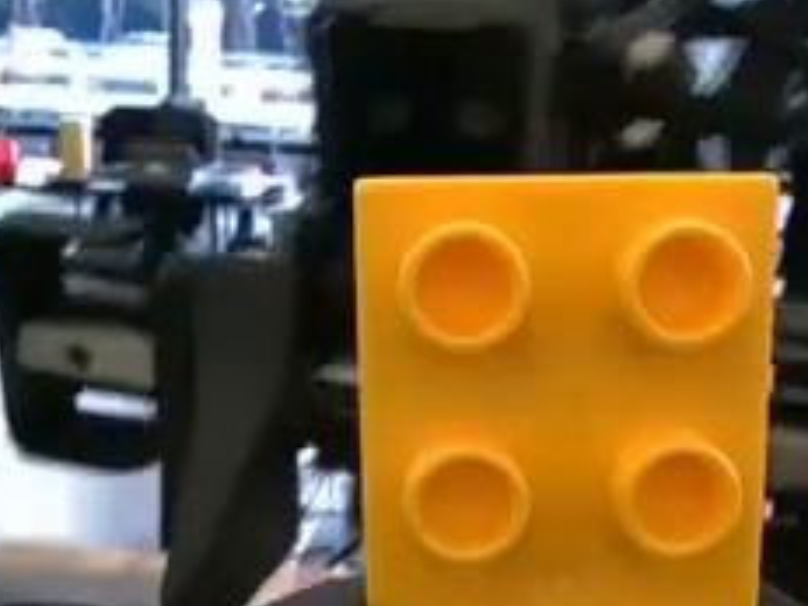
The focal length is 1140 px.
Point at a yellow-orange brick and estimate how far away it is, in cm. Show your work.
Pixel: (568, 562)
Endpoints: (369, 556), (757, 556)
Size in pixels = 757 - 369 = 388 px
Actual size: about 3.3 cm
Distance = focal length * actual size / size in pixels = 1140 * 3.3 / 388 = 9.7 cm
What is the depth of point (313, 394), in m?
0.216
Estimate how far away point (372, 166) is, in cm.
22.6
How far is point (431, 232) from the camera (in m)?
0.092
